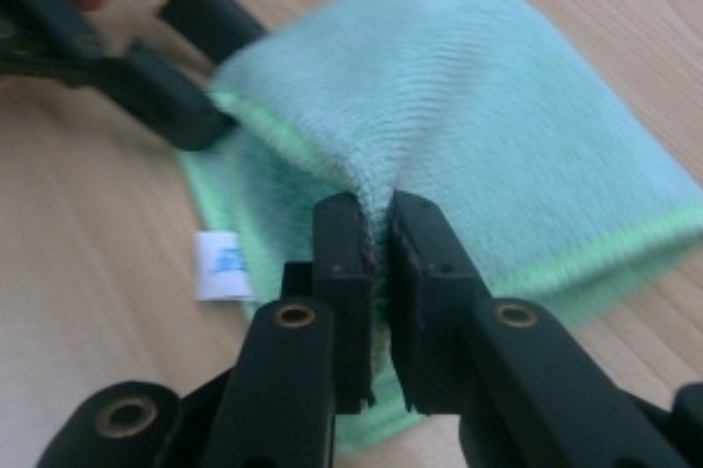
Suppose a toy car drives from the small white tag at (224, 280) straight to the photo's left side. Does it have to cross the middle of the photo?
no
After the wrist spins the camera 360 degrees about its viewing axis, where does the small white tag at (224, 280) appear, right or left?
left
